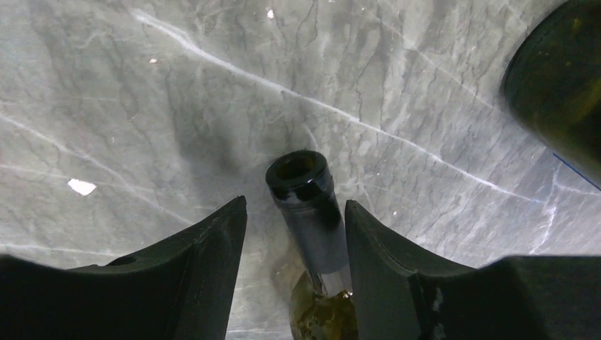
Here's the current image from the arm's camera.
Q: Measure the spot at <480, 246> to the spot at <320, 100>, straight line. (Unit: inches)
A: I get 10.1in.
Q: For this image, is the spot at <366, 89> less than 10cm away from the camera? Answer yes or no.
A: No
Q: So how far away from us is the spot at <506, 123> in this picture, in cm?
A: Roughly 18.3cm.
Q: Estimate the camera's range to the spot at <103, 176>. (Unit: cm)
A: Roughly 13.3cm.
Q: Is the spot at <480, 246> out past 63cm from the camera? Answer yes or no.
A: No
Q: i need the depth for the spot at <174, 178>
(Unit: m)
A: Close to 0.144m.
